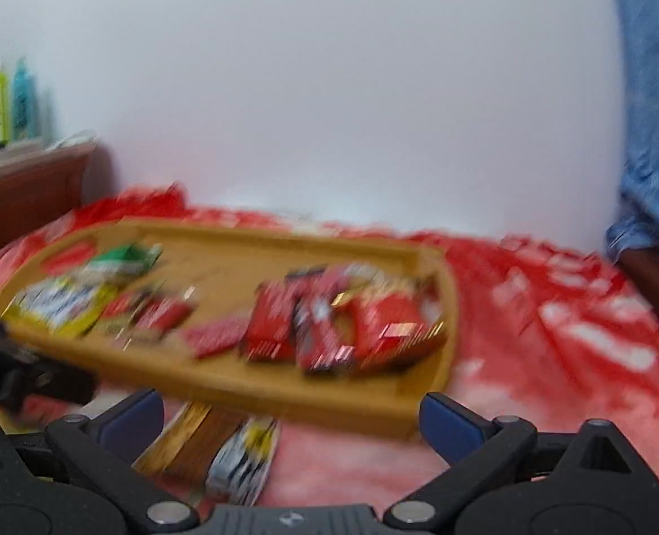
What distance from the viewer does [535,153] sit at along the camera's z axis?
0.60 meters

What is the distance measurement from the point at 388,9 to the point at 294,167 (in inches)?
12.14

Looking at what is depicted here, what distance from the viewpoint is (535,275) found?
0.47 m

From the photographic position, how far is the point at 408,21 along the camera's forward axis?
56.7 cm

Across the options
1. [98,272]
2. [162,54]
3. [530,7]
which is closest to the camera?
[98,272]

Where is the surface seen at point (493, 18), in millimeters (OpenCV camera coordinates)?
(265, -392, 538)

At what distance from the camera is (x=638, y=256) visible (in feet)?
1.66

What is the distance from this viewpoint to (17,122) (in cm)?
62.1

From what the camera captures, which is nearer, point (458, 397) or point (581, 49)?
point (458, 397)

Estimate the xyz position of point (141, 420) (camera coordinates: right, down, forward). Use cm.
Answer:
(-5.2, 4.2, 10.3)

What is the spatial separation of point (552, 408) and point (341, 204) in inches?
20.33

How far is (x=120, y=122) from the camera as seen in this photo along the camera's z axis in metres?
0.70

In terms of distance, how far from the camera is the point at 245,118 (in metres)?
0.67

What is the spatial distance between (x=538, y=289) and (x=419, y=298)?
0.578 ft

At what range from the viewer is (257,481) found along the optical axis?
0.563 ft

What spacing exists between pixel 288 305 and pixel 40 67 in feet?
2.77

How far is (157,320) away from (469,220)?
0.54 metres

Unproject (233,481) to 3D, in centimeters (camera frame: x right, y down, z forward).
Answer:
(-4.1, 9.5, 16.5)

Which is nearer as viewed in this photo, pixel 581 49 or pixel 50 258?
pixel 50 258

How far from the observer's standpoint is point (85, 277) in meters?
0.30

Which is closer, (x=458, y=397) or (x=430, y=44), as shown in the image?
(x=458, y=397)

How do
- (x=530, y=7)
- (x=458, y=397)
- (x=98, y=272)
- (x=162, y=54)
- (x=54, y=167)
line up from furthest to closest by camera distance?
(x=162, y=54) > (x=54, y=167) > (x=530, y=7) > (x=98, y=272) > (x=458, y=397)
